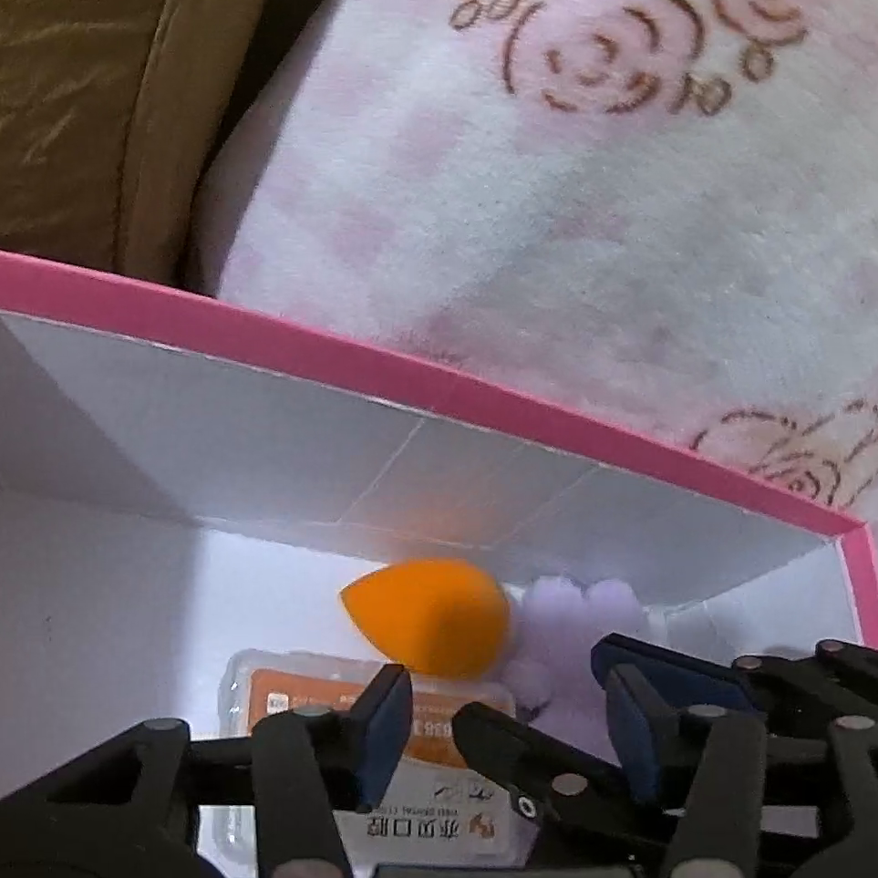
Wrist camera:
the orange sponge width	5.1 cm
